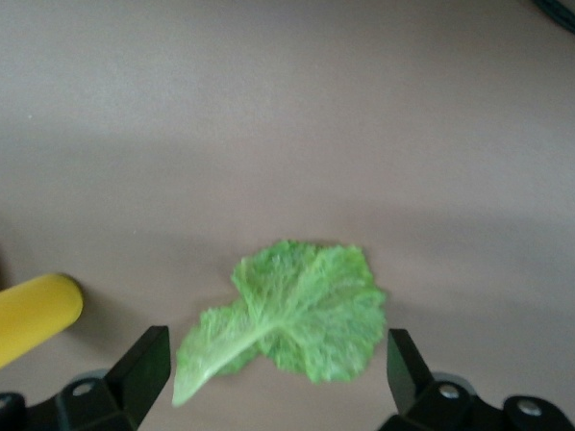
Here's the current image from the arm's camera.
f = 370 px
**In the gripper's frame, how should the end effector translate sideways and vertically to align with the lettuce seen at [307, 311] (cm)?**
right: 1.2 centimetres, down: 3.5 centimetres

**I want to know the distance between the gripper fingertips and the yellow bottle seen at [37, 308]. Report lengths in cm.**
roughly 20.7 centimetres

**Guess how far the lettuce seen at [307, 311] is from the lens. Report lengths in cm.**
roughly 27.8 centimetres

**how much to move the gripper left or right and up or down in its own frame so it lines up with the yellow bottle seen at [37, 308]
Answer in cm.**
left: 18.0 centimetres, down: 2.8 centimetres

